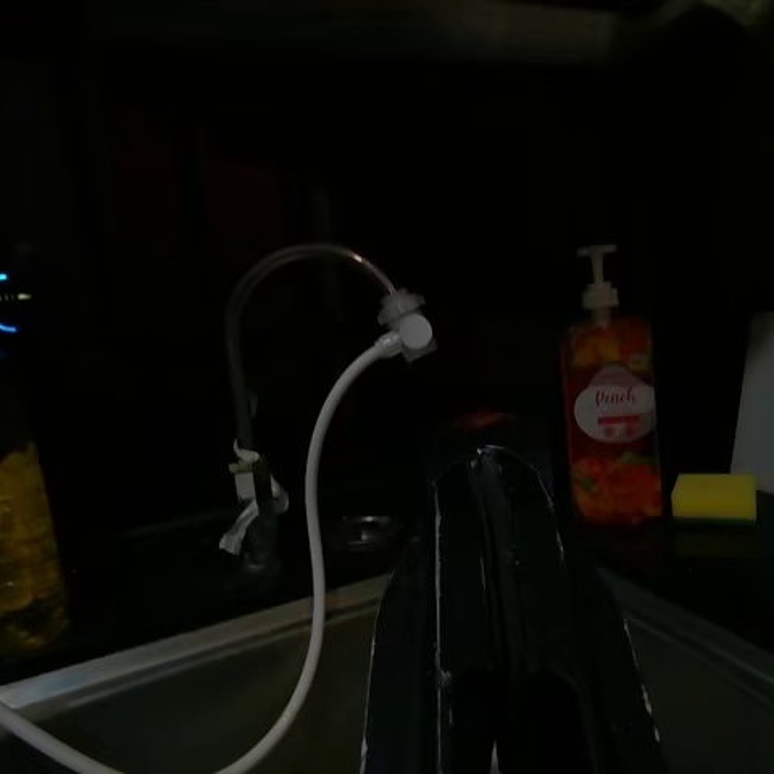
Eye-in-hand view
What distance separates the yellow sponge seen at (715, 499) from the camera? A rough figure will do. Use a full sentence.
The yellow sponge seen at (715, 499) lies at roughly 624 millimeters from the camera.
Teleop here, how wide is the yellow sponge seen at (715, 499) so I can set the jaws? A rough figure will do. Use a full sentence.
The span of the yellow sponge seen at (715, 499) from edge to edge is 50 millimeters.
